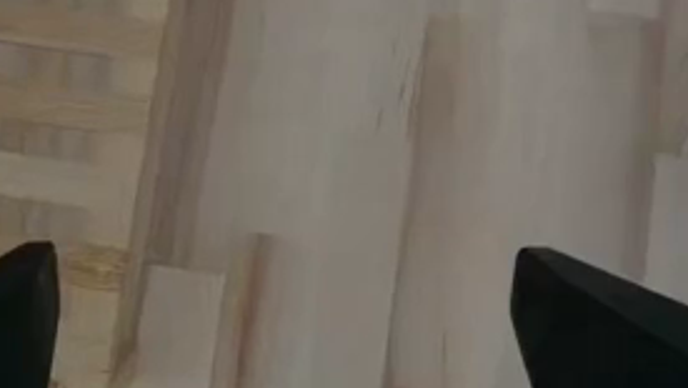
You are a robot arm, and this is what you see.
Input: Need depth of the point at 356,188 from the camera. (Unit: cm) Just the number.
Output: 45.8
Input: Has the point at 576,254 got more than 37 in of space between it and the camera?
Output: no
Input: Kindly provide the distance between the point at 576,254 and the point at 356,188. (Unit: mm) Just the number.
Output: 129
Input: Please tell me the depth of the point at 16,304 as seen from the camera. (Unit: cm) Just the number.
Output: 8.2
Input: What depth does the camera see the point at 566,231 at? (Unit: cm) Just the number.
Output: 47.6
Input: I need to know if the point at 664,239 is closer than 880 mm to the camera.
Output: yes
